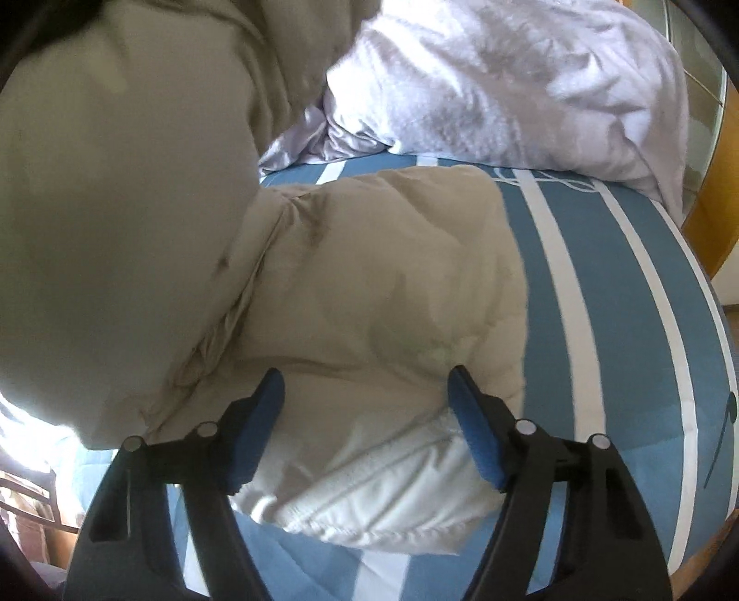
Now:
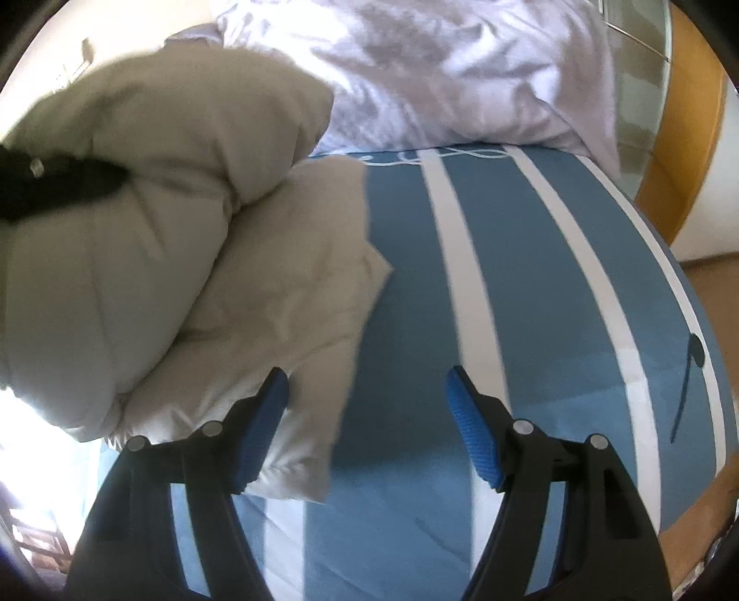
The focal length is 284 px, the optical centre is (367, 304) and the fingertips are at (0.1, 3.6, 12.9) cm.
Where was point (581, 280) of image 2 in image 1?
[660, 330]
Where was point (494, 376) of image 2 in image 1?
[598, 421]
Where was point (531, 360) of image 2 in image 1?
[624, 407]
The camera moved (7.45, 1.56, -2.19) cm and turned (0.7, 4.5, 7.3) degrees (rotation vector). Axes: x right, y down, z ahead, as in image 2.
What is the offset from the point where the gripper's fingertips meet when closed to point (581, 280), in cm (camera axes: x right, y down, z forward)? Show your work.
In image 1: (660, 330)
Lens distortion: too large to triangulate
Estimated depth ~ 19.3 cm
Right of the camera ~ 18.4 cm
Down from the camera ~ -2.0 cm
Offset = (right, down, depth) - fingertips = (18.4, -2.0, 19.3) - (0.1, 3.6, 12.9) = (18.3, -5.6, 6.4) cm
Between the fingers? no
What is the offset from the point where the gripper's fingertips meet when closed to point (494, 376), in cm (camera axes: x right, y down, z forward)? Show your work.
In image 1: (598, 421)
Lens distortion: too large to triangulate
Estimated depth ~ 16.8 cm
Right of the camera ~ 8.3 cm
Down from the camera ~ 4.7 cm
Offset = (right, down, depth) - fingertips = (8.3, 4.7, 16.8) - (0.1, 3.6, 12.9) = (8.2, 1.1, 3.9) cm
Between the fingers? no
